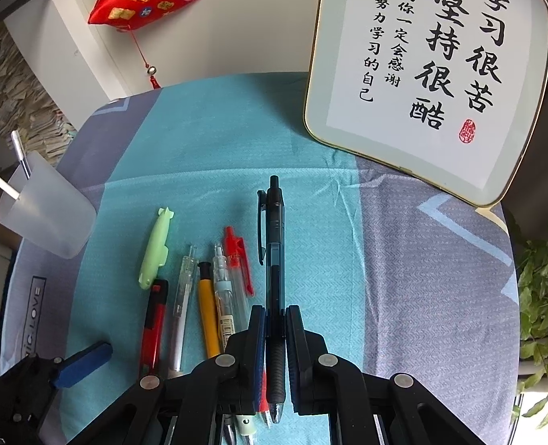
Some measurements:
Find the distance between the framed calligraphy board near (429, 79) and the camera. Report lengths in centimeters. 13.7 centimeters or so.
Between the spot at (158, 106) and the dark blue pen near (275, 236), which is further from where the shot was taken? The spot at (158, 106) is farther.
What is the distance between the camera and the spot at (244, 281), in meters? Close to 0.158 meters.
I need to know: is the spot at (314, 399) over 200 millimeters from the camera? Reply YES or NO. NO
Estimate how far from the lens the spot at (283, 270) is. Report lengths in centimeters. Close to 13.1 centimeters.
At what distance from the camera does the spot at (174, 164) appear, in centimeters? Somewhere near 22.4 centimeters.
